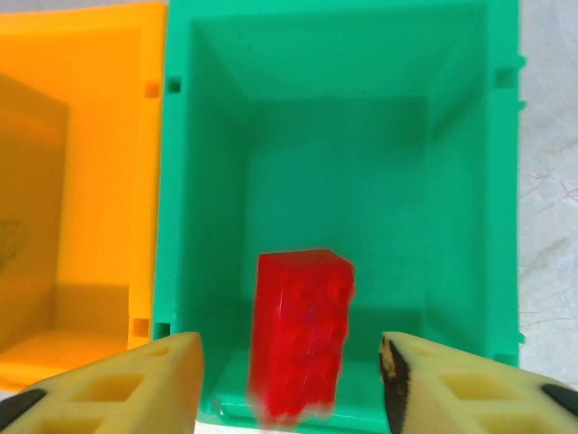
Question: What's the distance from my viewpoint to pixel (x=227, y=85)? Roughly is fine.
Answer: 17 cm

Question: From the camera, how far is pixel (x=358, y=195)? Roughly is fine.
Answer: 19 cm

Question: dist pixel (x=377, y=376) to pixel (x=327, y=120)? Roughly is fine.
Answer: 14 cm

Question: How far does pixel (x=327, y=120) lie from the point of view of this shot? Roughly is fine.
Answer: 20 cm

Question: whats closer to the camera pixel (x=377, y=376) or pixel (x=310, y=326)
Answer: pixel (x=310, y=326)

